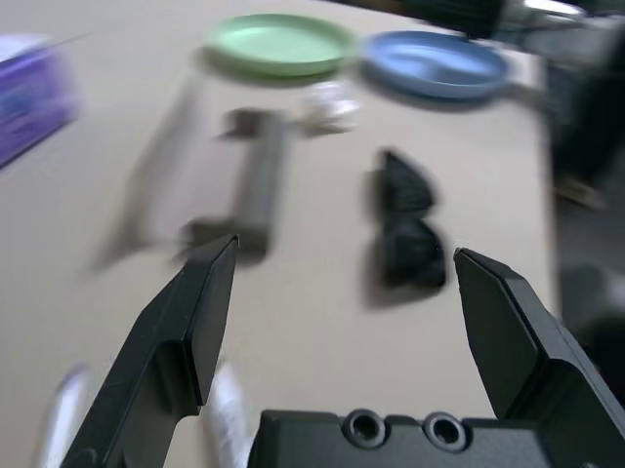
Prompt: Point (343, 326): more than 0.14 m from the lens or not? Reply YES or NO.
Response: YES.

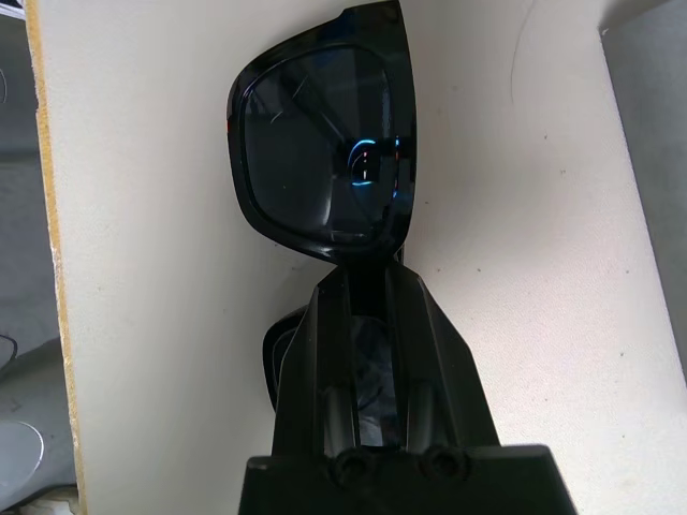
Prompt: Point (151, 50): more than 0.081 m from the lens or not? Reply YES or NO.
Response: YES.

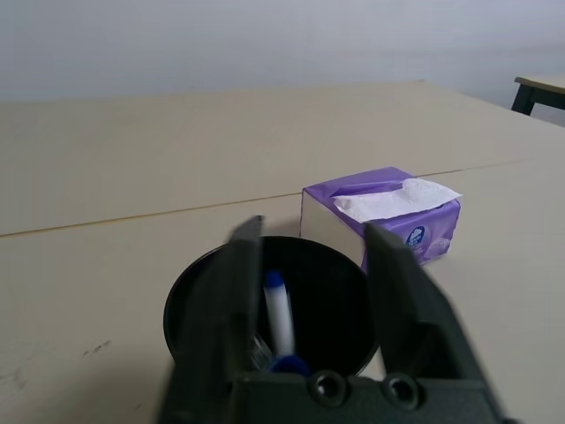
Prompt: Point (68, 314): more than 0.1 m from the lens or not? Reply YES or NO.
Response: YES.

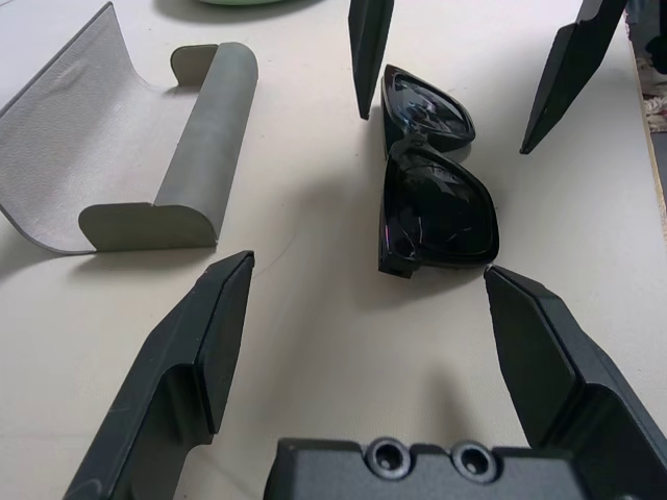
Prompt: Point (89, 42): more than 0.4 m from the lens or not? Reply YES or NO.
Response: NO.

